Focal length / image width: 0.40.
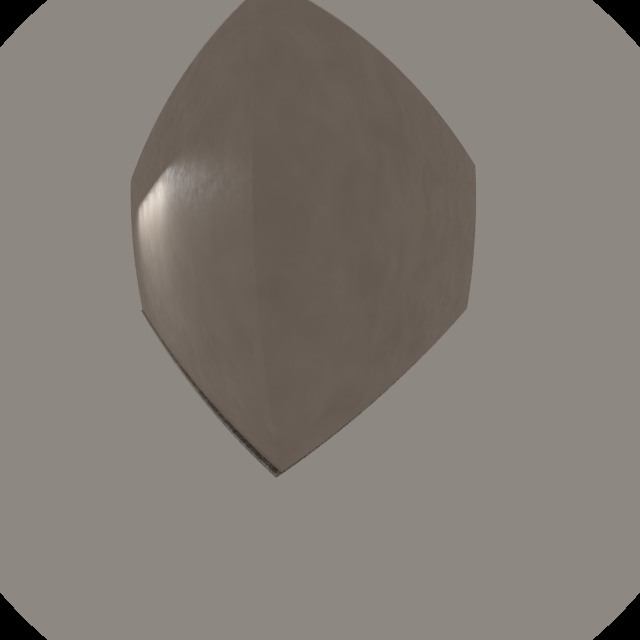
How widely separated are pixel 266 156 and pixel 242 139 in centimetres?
12.7

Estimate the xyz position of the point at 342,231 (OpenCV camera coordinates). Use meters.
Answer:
(0.106, -0.419, 1.147)

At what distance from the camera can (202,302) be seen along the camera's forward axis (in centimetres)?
133.8

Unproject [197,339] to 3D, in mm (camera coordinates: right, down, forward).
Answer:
(-841, 134, 1599)

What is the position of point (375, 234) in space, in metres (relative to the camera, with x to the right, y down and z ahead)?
(0.314, -0.484, 1.356)

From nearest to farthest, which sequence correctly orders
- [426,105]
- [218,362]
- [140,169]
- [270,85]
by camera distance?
[270,85] → [218,362] → [426,105] → [140,169]

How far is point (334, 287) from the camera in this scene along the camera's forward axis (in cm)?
119.9

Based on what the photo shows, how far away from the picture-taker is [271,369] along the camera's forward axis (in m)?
1.025

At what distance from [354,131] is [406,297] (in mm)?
1236

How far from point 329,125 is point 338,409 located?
5.095ft

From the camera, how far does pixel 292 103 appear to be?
0.748 m

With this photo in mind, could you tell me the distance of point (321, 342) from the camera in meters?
1.223

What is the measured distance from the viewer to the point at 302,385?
1194 millimetres

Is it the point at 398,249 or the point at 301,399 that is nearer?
the point at 301,399

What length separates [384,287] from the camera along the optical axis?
1560mm

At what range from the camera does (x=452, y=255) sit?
2664 millimetres

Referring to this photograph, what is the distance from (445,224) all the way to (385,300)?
4.598ft

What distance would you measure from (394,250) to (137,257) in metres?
4.102

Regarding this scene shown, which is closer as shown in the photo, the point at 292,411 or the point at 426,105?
the point at 292,411

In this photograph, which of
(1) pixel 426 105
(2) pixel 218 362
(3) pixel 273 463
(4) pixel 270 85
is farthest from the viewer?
(1) pixel 426 105

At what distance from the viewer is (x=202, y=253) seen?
1.182m

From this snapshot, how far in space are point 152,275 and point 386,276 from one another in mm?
2569

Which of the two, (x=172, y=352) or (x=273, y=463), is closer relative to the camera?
(x=273, y=463)
